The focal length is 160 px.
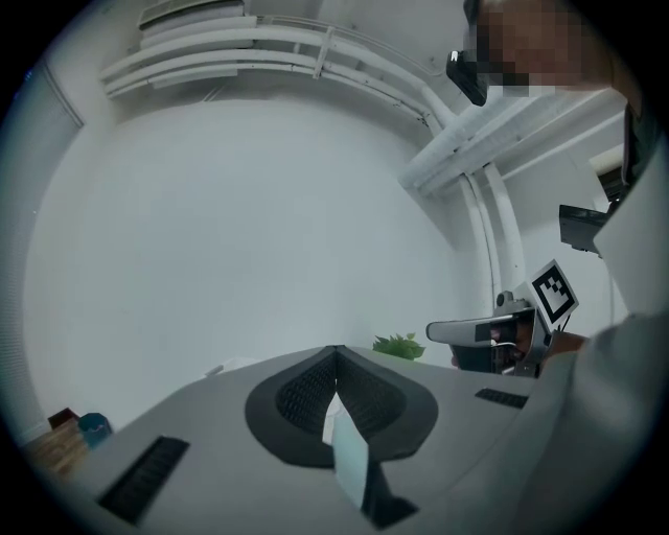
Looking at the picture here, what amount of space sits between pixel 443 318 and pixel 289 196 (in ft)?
4.012

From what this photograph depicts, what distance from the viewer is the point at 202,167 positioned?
0.607 metres

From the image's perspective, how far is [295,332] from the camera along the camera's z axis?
2.109ft

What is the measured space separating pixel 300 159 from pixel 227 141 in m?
0.464

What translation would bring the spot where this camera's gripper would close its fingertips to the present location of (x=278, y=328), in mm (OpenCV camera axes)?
(-241, 199, 514)

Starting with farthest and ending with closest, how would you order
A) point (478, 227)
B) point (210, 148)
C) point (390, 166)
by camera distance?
point (390, 166) > point (478, 227) > point (210, 148)

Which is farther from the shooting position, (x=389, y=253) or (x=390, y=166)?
(x=390, y=166)

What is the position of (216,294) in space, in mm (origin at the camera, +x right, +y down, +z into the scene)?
(-486, 105, 566)

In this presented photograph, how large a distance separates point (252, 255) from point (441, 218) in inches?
52.98

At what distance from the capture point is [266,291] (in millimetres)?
634

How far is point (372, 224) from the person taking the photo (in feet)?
2.822

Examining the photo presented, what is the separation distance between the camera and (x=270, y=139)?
75.2 cm

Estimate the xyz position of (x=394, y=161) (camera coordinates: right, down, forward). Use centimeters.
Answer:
(47.0, -83.4, 103.9)

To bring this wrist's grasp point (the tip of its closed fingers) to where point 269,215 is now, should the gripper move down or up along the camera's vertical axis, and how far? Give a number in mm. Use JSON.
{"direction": "up", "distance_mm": 303}

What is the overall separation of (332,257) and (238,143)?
0.867 m

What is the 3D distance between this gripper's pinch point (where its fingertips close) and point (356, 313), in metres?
0.664

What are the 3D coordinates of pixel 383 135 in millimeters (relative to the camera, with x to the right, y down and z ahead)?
(418, -1136, 1070)

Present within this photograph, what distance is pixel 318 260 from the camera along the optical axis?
726mm

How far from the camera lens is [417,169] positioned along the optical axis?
0.865 metres

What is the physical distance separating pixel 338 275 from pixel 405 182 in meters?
0.850

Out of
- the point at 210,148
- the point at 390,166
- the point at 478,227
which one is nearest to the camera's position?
the point at 210,148

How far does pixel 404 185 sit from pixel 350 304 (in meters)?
0.925

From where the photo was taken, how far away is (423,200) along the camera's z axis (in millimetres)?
1062

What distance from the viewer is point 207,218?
594 millimetres

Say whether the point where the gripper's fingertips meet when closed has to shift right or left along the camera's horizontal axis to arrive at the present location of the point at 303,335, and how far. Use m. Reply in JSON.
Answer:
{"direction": "left", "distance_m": 0.139}

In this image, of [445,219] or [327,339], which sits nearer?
[327,339]

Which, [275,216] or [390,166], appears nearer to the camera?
[275,216]
